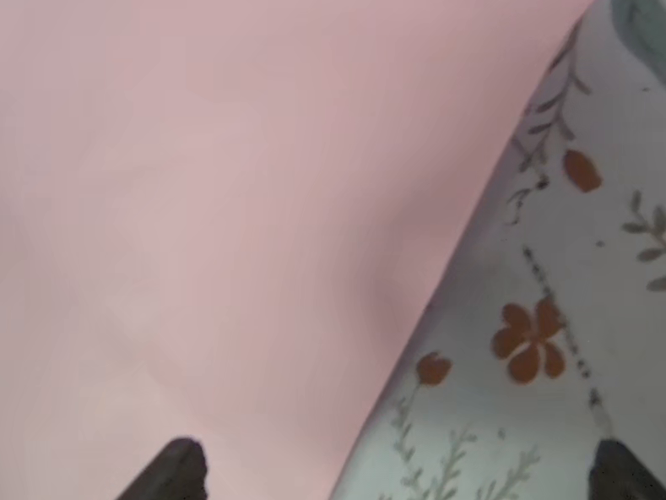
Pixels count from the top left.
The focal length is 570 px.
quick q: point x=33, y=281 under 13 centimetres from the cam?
no
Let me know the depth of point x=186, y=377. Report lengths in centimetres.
17.1
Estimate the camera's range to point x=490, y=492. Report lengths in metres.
0.128
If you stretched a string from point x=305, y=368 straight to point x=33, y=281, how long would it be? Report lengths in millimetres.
108
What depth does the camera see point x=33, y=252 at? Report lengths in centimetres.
20.8
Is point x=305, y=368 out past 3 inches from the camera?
yes
